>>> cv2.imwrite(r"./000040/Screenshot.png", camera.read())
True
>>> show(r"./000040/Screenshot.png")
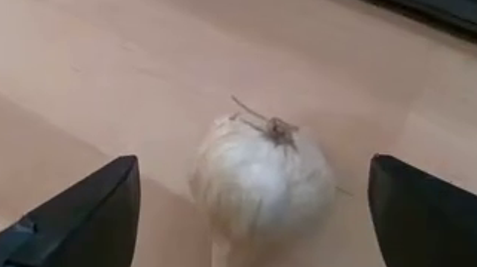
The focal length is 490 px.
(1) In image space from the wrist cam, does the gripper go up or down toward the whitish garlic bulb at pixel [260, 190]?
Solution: down
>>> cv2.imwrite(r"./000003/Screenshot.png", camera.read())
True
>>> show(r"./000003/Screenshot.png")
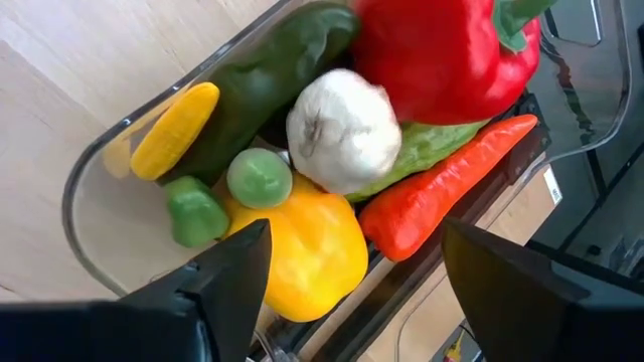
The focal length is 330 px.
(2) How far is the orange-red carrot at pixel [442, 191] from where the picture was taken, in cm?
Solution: 19.7 cm
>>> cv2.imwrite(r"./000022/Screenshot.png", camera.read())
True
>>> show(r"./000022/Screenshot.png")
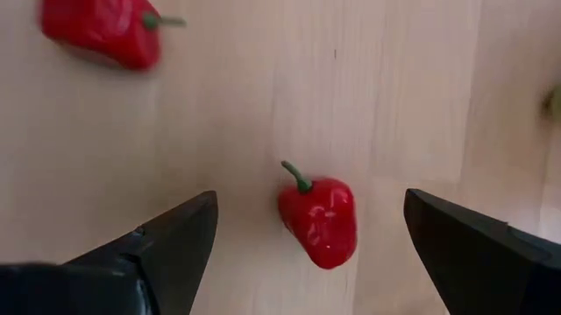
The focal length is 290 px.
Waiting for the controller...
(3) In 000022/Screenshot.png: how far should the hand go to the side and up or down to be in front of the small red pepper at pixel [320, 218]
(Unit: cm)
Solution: right: 0.5 cm / down: 0.1 cm
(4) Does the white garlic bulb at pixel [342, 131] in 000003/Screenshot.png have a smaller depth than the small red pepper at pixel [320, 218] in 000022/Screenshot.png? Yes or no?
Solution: no
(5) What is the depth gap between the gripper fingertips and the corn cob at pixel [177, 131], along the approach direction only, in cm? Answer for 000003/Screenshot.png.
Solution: 3.8 cm
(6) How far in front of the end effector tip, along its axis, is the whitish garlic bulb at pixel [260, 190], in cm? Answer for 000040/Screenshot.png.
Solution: 3.2 cm
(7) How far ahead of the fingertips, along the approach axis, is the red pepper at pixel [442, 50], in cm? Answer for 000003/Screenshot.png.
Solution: 3.2 cm
